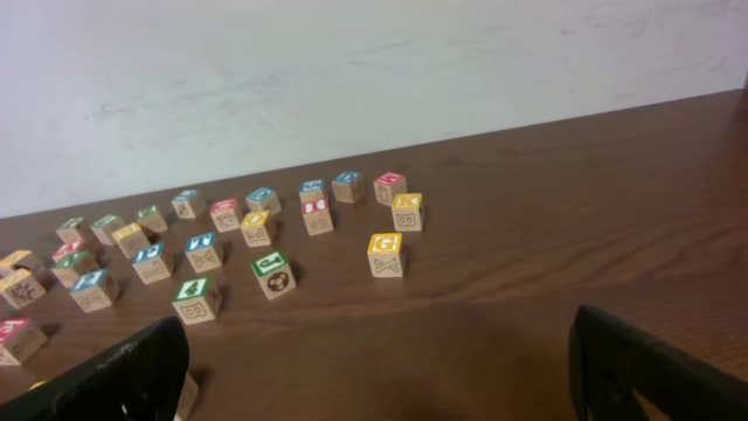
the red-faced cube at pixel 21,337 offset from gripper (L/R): 0.325 meters left
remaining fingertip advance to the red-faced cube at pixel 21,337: 0.194 meters
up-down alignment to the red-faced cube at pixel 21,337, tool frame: 0.182 meters down
